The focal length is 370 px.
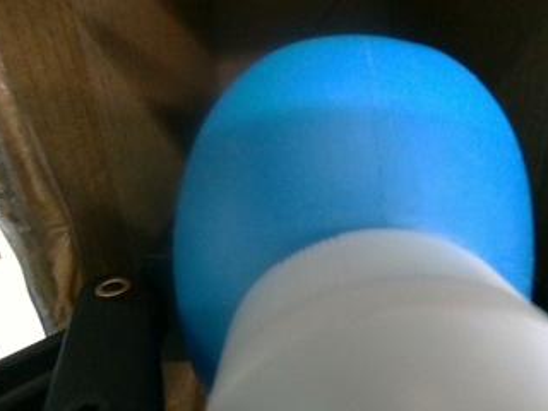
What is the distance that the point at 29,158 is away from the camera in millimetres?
51

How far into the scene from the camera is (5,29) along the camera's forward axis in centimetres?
4.6

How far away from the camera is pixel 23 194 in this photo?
5.3cm

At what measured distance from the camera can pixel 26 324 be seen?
0.964ft

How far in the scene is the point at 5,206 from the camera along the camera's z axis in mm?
52

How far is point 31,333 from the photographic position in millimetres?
296

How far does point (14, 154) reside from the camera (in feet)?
0.166

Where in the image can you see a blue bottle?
[353,180]
